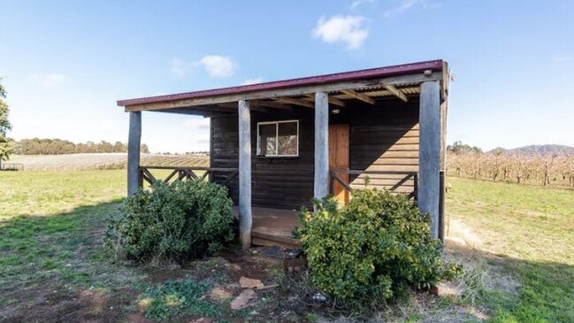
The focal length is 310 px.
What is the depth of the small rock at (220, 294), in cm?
389.8
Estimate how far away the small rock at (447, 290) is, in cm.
376.8
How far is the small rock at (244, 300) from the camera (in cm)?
376.5
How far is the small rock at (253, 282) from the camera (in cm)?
424.2
